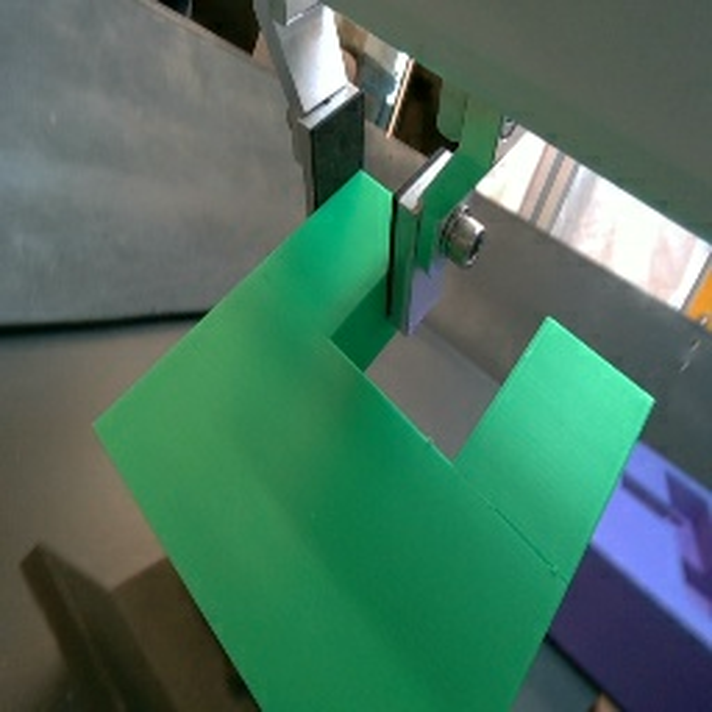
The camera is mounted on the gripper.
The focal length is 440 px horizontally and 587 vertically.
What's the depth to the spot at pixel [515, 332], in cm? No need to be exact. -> 53 centimeters
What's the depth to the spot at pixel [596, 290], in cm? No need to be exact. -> 49 centimeters
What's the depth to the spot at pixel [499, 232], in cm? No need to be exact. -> 54 centimeters
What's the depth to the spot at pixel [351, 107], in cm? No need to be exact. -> 13 centimeters
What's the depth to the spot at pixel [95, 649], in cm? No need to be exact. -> 11 centimeters
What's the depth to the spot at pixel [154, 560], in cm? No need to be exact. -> 18 centimeters
